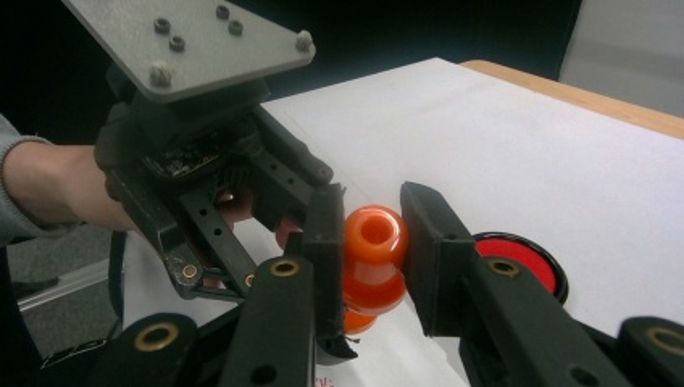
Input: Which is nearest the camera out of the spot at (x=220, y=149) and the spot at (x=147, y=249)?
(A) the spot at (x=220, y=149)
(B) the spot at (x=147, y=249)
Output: (A) the spot at (x=220, y=149)
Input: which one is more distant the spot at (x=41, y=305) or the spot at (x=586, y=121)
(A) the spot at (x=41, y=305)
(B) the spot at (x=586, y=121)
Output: (A) the spot at (x=41, y=305)
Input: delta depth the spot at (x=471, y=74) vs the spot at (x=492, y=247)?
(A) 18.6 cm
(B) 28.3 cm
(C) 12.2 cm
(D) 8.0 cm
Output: (B) 28.3 cm
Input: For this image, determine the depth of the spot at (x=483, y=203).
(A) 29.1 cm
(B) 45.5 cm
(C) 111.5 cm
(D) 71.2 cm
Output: (A) 29.1 cm
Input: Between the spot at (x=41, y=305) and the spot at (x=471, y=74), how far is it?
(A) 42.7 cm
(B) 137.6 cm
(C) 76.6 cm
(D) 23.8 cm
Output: (B) 137.6 cm
